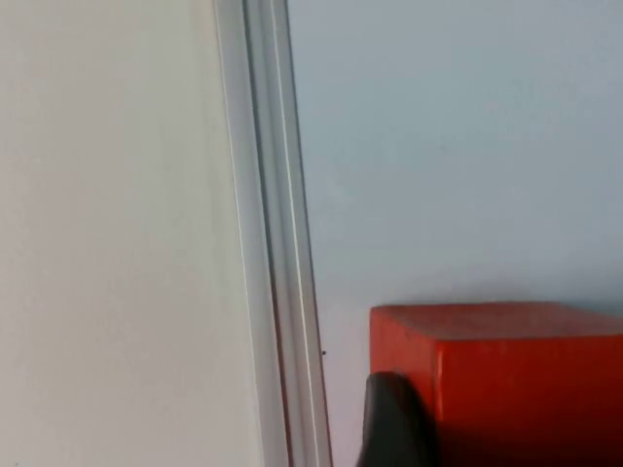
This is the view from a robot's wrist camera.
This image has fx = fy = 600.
(1) Would you say the spot at pixel (246, 375) lies more than 3.3 in from where the camera is?
A: Yes B: No
Solution: A: Yes
(2) How far off is the spot at pixel (496, 168) from whoever took this picture?
A: 4.7 in B: 15.0 in C: 10.2 in D: 6.9 in
Solution: D: 6.9 in
(3) which of the spot at pixel (589, 113) and the spot at pixel (595, 345) does the camera see from farther away
A: the spot at pixel (589, 113) B: the spot at pixel (595, 345)
Solution: A: the spot at pixel (589, 113)
(4) Camera distance of the spot at pixel (195, 252)?
A: 11.4 in B: 6.4 in
Solution: B: 6.4 in
(5) camera to the spot at pixel (260, 148) distance pls
A: 6.4 in B: 12.1 in C: 22.7 in D: 3.4 in
Solution: A: 6.4 in
(6) In this picture, how far from the camera is the spot at pixel (120, 443)?
A: 10.7 in B: 18.4 in C: 6.3 in D: 3.7 in
Solution: C: 6.3 in
